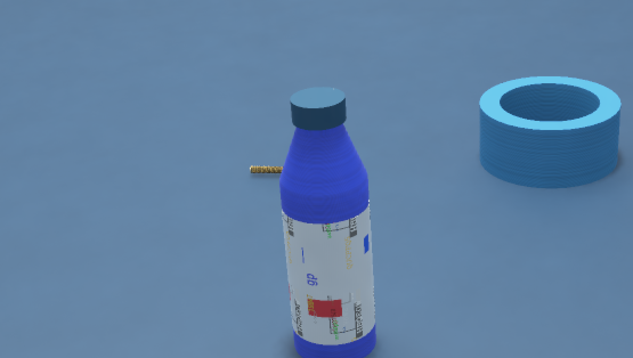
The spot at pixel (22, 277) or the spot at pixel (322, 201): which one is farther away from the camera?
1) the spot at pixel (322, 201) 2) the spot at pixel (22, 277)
2
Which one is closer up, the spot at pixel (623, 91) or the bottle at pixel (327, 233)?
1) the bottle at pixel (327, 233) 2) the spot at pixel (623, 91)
1
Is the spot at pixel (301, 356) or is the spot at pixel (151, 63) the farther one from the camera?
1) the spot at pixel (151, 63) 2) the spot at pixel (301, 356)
1
